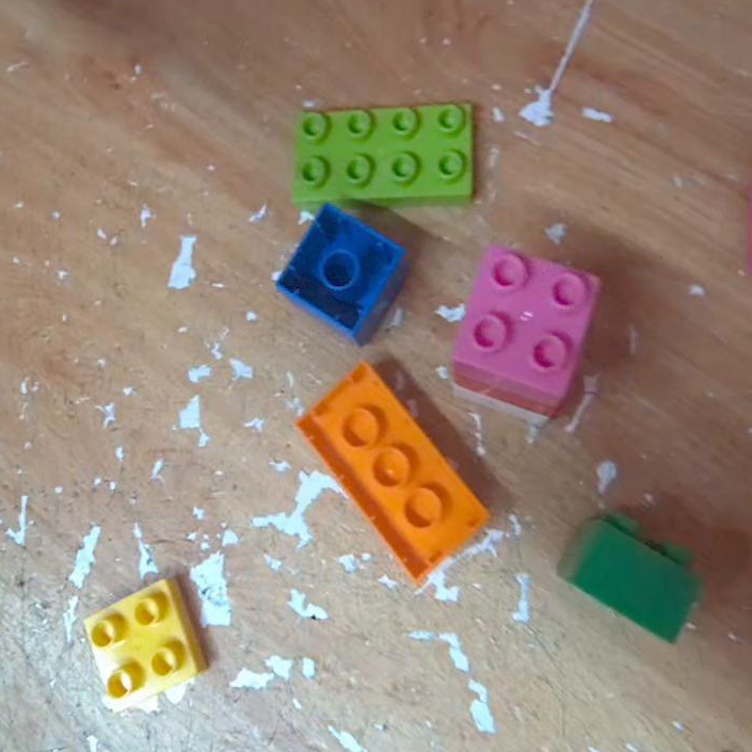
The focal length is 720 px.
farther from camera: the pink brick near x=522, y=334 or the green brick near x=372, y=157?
green brick
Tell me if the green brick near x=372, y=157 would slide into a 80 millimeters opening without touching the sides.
yes
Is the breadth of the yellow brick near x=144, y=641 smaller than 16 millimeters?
no
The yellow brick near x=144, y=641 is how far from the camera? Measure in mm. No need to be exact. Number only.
239
